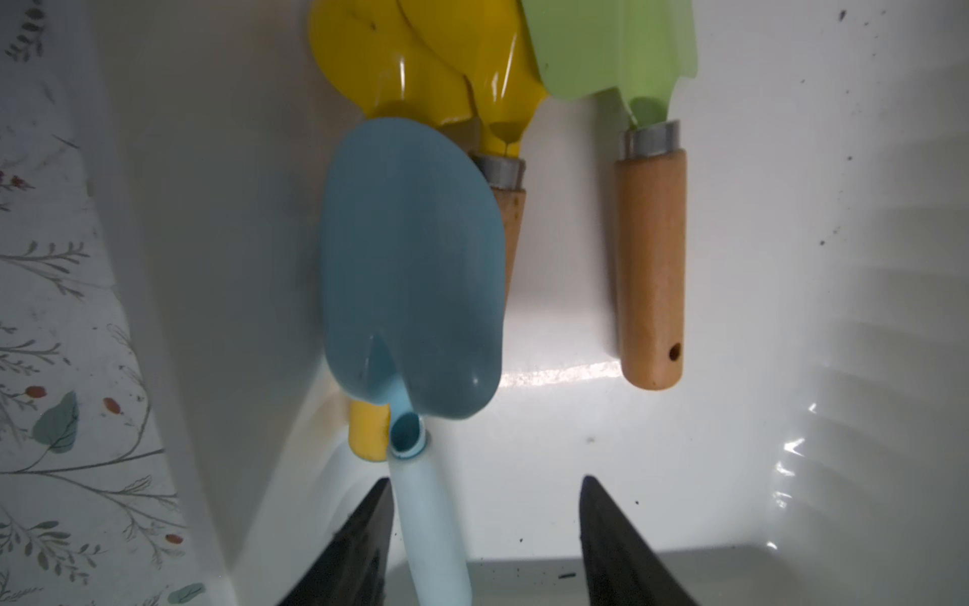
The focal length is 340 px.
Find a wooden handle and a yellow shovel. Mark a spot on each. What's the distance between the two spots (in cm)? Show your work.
Wooden handle: at (651, 180), depth ≈ 10.2 cm
Yellow shovel: at (476, 32), depth ≈ 8.9 cm
Offset across the image ≈ 6.1 cm
Depth offset = 10.2 − 8.9 = 1.3 cm
Straight-line distance = √(offset across the image² + depth offset²) = √(6.1² + 1.3²) = 6.2 cm
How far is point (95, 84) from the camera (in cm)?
5.9
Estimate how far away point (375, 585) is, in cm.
8.3
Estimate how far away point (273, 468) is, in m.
0.103
